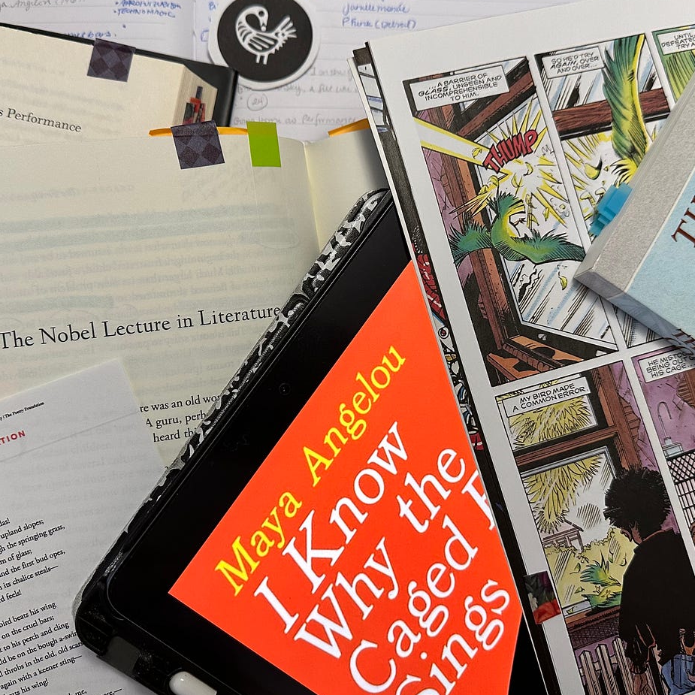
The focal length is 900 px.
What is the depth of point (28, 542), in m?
0.269
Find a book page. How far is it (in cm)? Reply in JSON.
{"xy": [74, 270], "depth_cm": 27.8}
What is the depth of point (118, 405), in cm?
27.8
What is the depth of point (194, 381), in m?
0.283
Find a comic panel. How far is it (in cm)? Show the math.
Pixel: (508, 221)
Edges: (464, 72), (551, 370)
Size in pixels = √((551 − 464)² + (370 − 72)²) = 310 px
Physical size ≈ 9.2 cm
Distance = focal length × physical size ÷ size in pixels = 900 × 9.2 ÷ 310 = 26.7 cm
